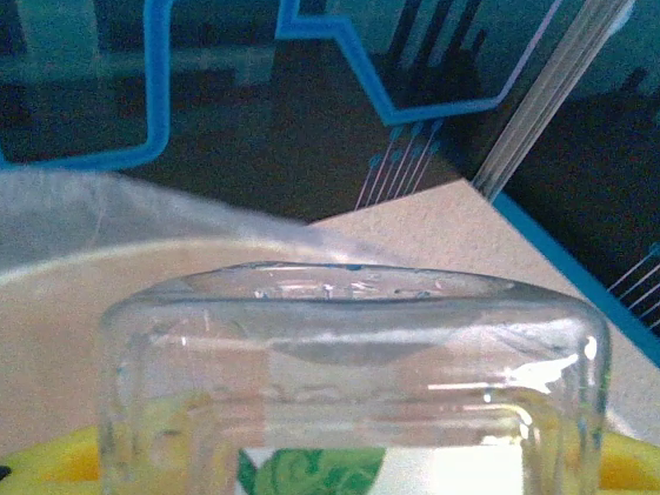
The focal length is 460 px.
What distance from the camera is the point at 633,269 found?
2.081 feet

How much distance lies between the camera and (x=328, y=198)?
22.70 inches

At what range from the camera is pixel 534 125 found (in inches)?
26.78

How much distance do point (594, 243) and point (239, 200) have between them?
1.728ft

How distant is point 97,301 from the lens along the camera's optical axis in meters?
0.138

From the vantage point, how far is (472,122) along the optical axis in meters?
0.639

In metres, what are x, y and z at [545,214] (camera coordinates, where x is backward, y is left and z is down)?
(-0.724, -0.345, -0.053)

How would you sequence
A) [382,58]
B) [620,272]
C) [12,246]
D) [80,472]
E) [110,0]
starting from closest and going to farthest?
[80,472] → [12,246] → [110,0] → [382,58] → [620,272]

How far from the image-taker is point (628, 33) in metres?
0.564

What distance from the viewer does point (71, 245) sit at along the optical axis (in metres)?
0.126

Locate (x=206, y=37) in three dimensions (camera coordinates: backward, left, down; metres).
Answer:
(-0.338, 0.090, -0.154)

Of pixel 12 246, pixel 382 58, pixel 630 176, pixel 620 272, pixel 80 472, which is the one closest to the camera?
pixel 80 472

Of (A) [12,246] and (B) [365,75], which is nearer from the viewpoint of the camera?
(A) [12,246]

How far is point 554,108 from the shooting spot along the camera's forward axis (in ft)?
2.154

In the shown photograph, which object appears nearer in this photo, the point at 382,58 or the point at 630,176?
the point at 382,58

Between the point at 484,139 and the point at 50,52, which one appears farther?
the point at 484,139

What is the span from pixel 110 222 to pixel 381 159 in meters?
0.479

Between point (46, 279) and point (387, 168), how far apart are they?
51.5cm

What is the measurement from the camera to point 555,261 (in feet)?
2.296

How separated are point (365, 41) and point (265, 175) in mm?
163

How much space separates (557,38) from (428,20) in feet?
0.840

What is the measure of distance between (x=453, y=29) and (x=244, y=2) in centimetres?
24.5

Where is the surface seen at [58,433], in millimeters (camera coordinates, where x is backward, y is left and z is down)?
(-165, 98, 67)
